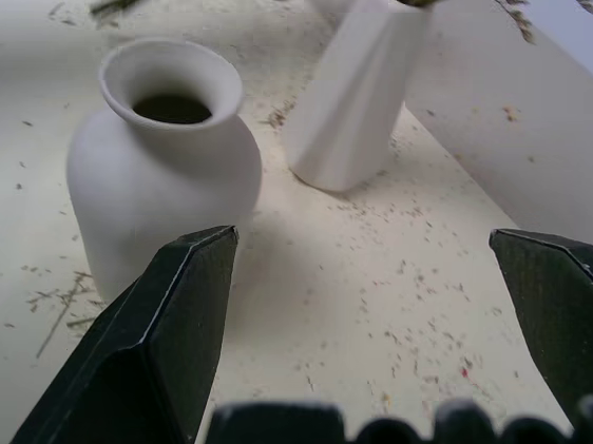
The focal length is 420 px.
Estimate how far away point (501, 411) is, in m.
0.260
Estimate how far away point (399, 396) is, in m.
0.244
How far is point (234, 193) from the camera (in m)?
0.159
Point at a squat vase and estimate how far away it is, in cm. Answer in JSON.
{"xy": [164, 172], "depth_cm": 13.9}
